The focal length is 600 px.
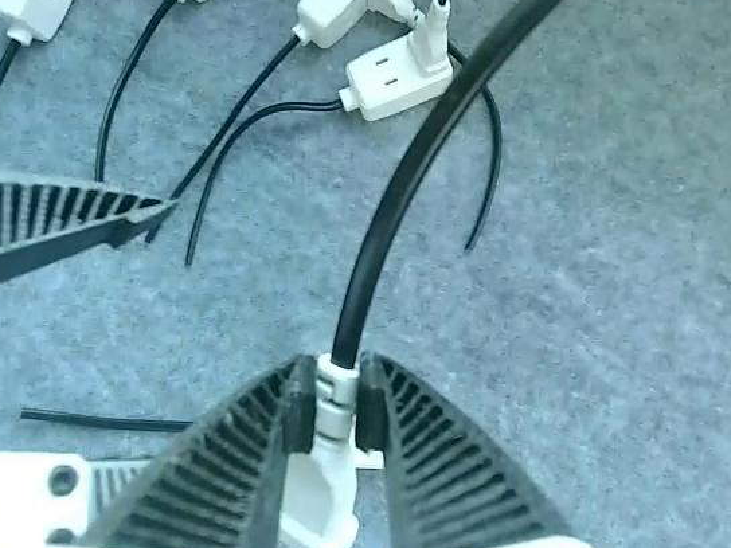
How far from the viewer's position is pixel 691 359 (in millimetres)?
283

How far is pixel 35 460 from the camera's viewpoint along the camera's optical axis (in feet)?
0.338

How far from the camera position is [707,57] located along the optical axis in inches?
12.02

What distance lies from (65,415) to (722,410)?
1.027ft

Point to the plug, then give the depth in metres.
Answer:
(319, 494), 0.133 metres

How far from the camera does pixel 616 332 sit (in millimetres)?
288

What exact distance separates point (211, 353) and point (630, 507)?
0.210m

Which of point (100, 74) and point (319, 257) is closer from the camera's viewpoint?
point (319, 257)

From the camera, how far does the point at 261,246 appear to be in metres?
0.311

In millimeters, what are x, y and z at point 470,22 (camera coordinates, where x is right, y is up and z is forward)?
(56, 134, 320)

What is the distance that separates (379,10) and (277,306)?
165 millimetres

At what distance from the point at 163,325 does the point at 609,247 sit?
0.226 m

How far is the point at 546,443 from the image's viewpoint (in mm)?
283

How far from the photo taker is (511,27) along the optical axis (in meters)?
0.103

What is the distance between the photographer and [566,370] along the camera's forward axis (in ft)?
0.942

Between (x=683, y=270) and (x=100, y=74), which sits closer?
(x=683, y=270)

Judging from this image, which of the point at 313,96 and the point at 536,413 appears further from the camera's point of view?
the point at 313,96

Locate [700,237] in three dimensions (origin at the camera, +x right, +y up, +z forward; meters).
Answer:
(0.163, 0.018, 0.291)
